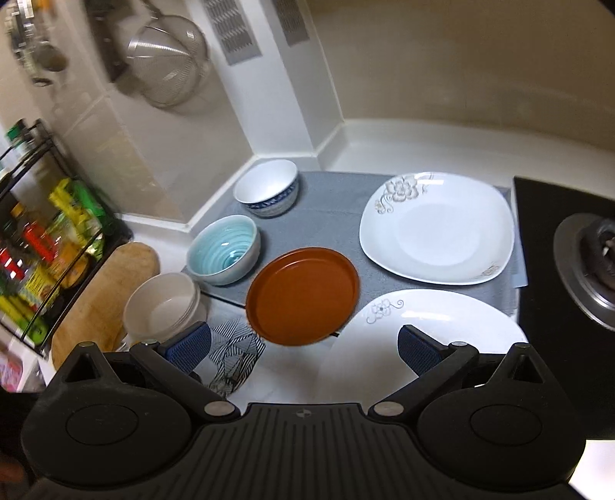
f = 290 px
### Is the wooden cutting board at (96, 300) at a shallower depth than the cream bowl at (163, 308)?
nope

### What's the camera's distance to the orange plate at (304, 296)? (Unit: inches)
14.3in

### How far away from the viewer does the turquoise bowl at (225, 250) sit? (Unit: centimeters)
46.0cm

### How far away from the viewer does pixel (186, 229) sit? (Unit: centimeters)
47.1cm

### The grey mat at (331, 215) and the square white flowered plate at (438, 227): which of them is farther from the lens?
the grey mat

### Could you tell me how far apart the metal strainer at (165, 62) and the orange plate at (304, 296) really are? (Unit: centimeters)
40.2cm

